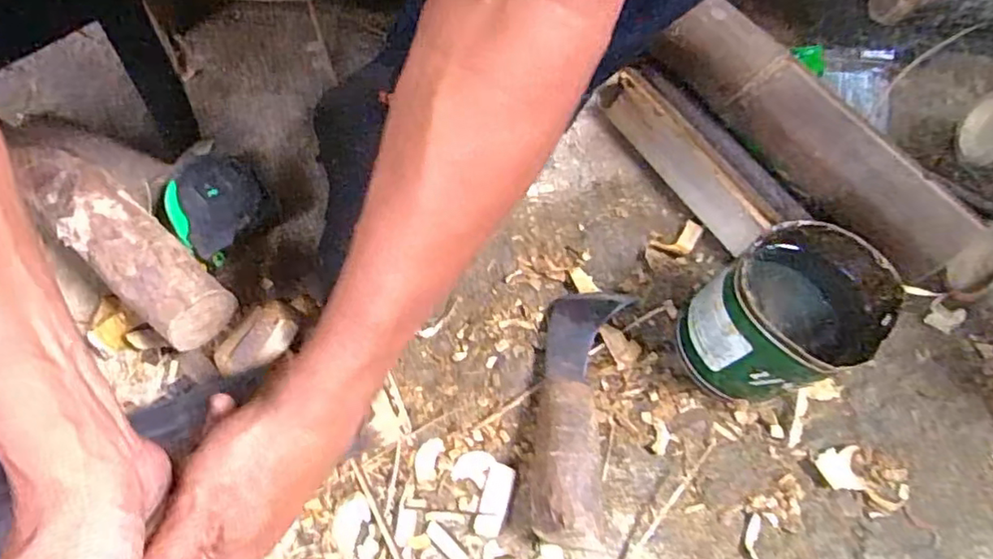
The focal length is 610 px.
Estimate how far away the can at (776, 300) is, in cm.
44.4
